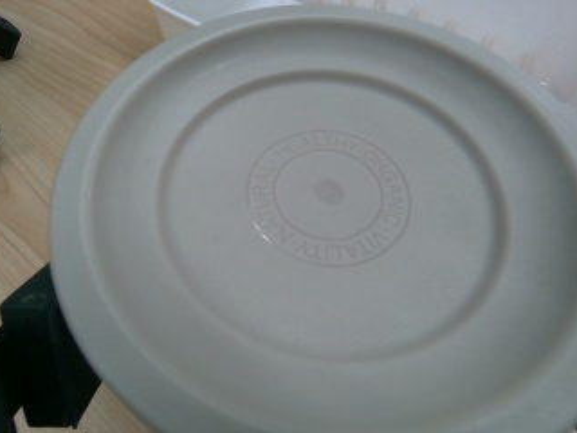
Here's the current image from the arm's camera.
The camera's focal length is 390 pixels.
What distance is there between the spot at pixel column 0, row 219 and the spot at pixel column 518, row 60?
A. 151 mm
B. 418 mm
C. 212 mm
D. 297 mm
D.
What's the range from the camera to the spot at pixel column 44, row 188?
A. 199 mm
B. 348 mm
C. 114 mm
A.
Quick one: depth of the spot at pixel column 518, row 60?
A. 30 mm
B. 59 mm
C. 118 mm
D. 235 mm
D.
